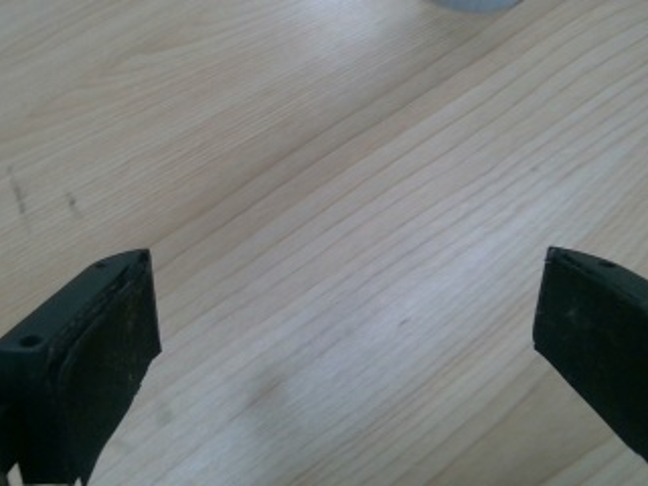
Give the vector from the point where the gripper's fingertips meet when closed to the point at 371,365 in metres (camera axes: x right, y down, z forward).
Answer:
(0.013, 0.033, 0.033)

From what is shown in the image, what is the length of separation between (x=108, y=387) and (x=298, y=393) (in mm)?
81

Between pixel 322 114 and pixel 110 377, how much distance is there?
148 mm

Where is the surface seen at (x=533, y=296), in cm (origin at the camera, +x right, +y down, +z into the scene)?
(7.0, 1.8, 15.3)

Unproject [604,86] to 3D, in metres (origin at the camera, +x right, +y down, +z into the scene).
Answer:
(0.115, -0.065, 0.186)

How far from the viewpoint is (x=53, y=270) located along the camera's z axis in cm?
17.3

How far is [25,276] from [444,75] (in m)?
0.198

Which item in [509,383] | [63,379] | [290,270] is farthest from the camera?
[290,270]

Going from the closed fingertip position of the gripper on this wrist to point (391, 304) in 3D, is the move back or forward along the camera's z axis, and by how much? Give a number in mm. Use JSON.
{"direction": "forward", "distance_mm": 42}

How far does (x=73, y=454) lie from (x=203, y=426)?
0.084m

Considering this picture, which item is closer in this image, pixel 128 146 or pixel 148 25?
pixel 128 146

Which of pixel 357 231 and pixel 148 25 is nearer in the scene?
pixel 357 231

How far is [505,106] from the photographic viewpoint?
0.612 feet

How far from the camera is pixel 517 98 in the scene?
188mm

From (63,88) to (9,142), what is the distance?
0.126ft

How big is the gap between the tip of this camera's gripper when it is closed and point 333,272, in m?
0.049

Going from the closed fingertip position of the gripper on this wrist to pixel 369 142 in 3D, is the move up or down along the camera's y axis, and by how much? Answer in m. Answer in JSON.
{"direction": "up", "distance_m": 0.049}

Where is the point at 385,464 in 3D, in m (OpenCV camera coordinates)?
(0.019, 0.067, 0.134)

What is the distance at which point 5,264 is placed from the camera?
17.6cm

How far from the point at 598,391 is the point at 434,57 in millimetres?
162

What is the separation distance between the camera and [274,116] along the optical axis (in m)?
0.196

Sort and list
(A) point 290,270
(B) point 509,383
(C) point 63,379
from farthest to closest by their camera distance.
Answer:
(A) point 290,270
(B) point 509,383
(C) point 63,379

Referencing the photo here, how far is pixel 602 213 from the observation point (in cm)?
16.3

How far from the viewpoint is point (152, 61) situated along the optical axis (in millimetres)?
217

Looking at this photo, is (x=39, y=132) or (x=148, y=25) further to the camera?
(x=148, y=25)

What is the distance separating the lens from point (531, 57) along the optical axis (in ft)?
0.644

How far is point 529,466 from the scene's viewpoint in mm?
131
